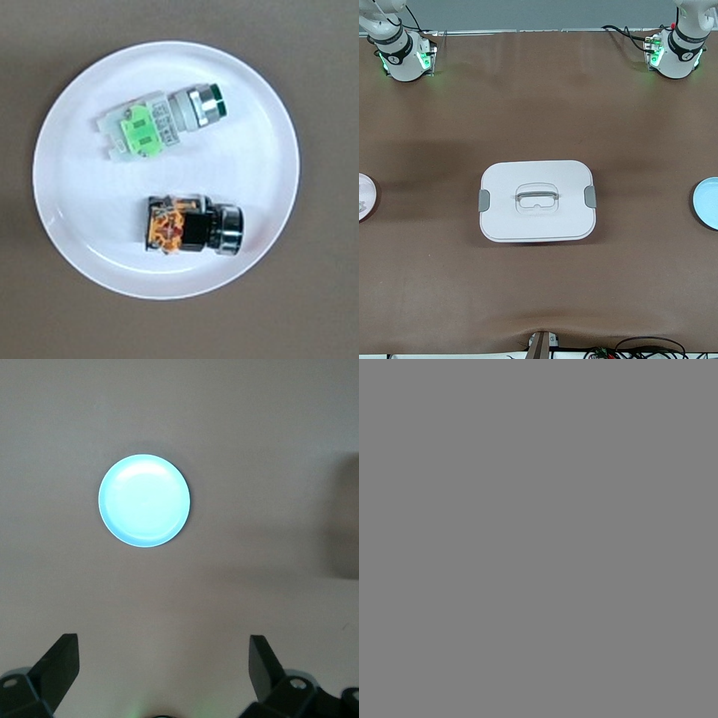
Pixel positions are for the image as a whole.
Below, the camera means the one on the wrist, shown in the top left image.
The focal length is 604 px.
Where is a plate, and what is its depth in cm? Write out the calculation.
Location: (84, 175)
Edge pixels: (33, 170), (299, 170)
Size in pixels = 299 - 33 = 266 px
Real size ≈ 18.3 cm
Distance = focal length × real size / size in pixels = 604 × 18.3 / 266 = 41.6 cm
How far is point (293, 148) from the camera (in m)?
0.406
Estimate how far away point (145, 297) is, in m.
0.447
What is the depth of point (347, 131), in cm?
42.1
